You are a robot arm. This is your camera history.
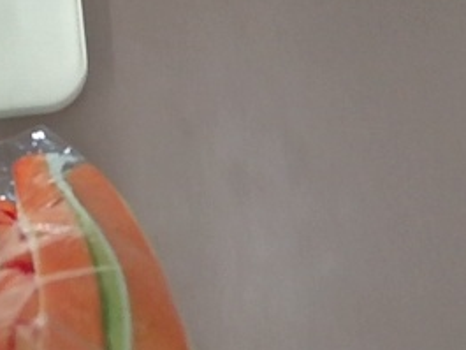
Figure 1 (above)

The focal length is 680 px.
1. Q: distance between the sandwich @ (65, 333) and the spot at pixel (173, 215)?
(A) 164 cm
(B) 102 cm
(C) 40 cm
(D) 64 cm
(C) 40 cm
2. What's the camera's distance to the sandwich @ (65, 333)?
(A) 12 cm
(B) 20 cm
(A) 12 cm
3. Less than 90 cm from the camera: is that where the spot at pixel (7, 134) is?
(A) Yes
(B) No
(A) Yes
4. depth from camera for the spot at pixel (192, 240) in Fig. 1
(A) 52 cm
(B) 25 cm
(A) 52 cm
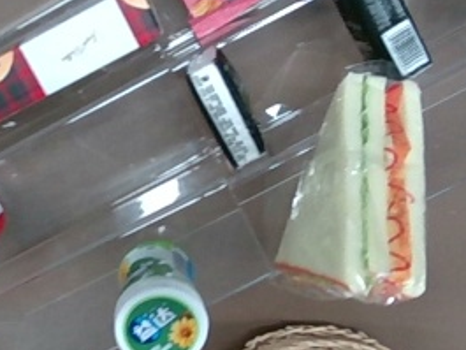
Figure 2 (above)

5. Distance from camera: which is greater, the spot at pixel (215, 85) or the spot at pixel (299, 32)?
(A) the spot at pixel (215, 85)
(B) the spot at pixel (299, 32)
(B) the spot at pixel (299, 32)
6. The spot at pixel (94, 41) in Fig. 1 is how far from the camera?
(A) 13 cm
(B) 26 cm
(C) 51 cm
(C) 51 cm
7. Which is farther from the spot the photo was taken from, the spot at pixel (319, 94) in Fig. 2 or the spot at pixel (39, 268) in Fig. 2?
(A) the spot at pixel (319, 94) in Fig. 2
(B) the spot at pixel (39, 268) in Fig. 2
(A) the spot at pixel (319, 94) in Fig. 2
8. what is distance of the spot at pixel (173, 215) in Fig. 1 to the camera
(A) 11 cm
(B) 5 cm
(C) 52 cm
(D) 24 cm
(C) 52 cm
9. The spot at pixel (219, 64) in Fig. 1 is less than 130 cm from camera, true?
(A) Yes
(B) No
(A) Yes
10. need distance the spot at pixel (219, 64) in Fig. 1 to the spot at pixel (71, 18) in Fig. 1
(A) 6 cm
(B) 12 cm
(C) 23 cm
(B) 12 cm
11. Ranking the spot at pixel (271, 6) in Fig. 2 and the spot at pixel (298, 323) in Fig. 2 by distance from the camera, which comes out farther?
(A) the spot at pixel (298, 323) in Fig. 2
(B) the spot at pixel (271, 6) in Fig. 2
(A) the spot at pixel (298, 323) in Fig. 2
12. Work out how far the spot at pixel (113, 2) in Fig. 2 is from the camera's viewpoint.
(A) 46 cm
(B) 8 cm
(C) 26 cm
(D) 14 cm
(A) 46 cm
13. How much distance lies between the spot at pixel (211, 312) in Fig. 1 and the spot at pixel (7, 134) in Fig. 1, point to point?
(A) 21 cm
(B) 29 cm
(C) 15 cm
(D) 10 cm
(A) 21 cm
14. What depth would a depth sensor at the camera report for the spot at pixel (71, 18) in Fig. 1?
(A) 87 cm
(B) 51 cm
(B) 51 cm
